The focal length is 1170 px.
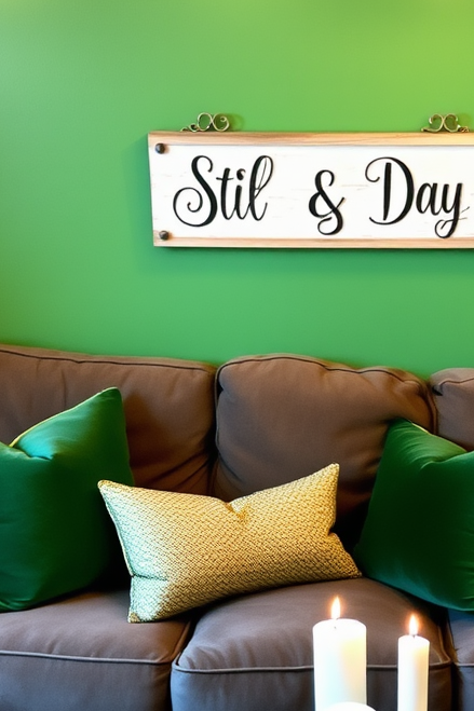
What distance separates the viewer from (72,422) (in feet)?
8.67

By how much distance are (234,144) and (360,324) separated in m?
0.55

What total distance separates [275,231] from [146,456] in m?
0.65

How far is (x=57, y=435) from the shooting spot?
2599 millimetres

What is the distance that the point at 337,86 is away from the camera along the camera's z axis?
2888 mm

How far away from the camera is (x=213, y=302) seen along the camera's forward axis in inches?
119

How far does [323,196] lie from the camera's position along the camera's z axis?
9.59 feet

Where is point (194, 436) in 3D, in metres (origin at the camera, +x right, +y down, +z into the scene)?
(-0.10, 0.20, 2.85)

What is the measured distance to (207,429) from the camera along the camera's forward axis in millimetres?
2871

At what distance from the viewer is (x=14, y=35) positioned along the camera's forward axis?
2.94 metres

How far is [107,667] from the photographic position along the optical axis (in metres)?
2.25

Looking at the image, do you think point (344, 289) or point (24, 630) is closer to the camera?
point (24, 630)

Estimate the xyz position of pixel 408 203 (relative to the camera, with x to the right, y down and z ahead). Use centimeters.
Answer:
(43, -38, 290)

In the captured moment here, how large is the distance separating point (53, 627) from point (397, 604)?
0.70 m

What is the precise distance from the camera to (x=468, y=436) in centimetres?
276

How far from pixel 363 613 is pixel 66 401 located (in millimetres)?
934

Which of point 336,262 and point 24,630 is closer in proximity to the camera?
point 24,630

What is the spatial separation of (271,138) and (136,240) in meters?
0.43

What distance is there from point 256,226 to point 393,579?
0.98m

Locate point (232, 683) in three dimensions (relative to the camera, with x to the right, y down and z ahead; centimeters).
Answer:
(-1, 62, 220)

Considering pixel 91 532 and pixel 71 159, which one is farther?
pixel 71 159
